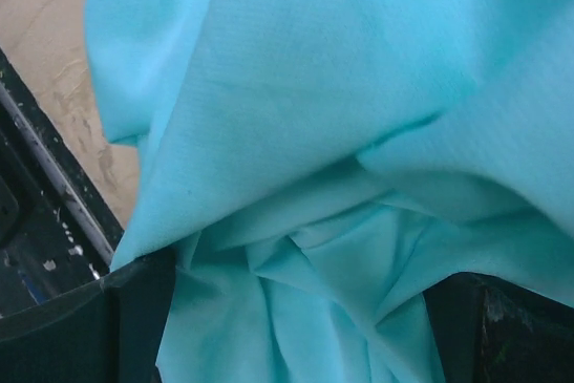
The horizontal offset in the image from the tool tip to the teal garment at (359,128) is 1.7 cm to the right.
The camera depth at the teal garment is 11.0 cm.
